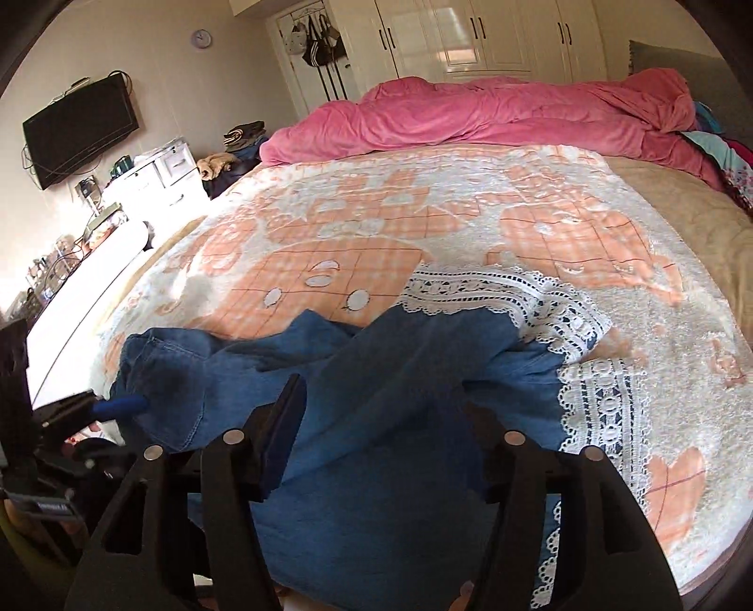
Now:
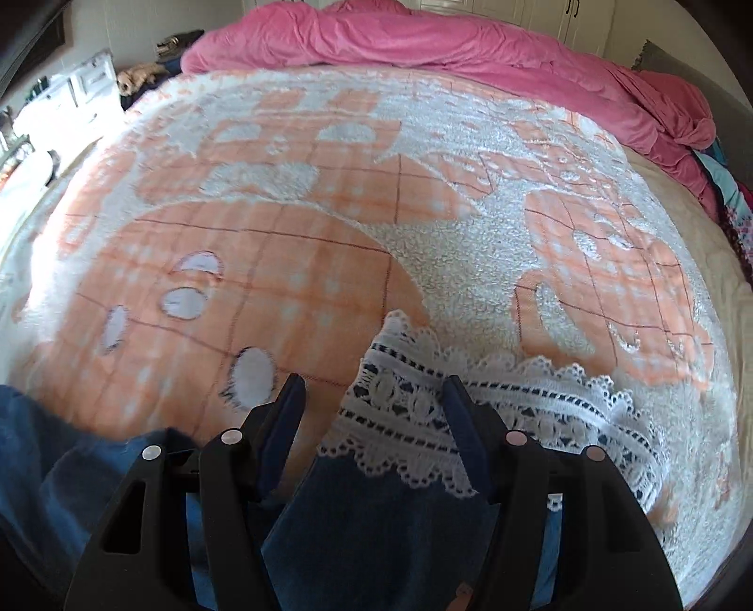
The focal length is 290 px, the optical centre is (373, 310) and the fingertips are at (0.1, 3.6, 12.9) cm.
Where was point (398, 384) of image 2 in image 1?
[423, 283]
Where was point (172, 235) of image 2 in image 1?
[306, 256]
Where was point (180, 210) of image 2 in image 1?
[307, 245]
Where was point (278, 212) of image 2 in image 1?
[366, 241]
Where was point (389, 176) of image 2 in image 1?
[422, 218]
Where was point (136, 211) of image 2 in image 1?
[274, 248]
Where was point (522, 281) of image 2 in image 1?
[491, 250]
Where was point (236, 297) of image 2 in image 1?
[348, 275]
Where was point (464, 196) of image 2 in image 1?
[462, 219]
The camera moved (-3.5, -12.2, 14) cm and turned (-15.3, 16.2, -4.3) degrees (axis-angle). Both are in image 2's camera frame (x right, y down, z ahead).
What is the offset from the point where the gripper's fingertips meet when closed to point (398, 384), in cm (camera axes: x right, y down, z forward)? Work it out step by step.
Match in image 1: (423, 283)
Lens distortion: small
Corrected for the turn = (423, 283) rotated by (15.3, -16.2, 4.3) degrees = (346, 202)
Shift in y = 202 - 384 = -182 px
Pixels from centre = 202 - 310 = -108 px
Depth = (focal length * move down - pixels from centre * move ahead) / shift = (290 * (-12.2) - (-108) * 14) / (-182) = (-3538 - (-1512)) / (-182) = -2026 / (-182) = 11.1 cm
Right of the camera = (x - centre x) * depth / focal length = (398 - 373) * 11.1 / 290 = 1.0 cm
Down from the camera = (y - centre y) * depth / focal length = (384 - 310) * 11.1 / 290 = 2.8 cm
From the fingertips = (right, down, depth) - fingertips = (1.0, 2.8, 11.1) - (0.1, 3.6, 12.9) = (0.9, -0.8, -1.8) cm
Between the fingers? maybe
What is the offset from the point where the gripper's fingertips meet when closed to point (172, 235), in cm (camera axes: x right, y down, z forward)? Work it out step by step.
Match in image 1: (306, 256)
Lens distortion: too large to triangulate
Estimated depth: about 16.9 cm
Right of the camera: about -14.7 cm
Down from the camera: about -5.5 cm
From the fingertips = (right, down, depth) - fingertips = (-14.7, -5.5, 16.9) - (0.1, 3.6, 12.9) = (-14.8, -9.1, 4.0) cm
Between the fingers? no
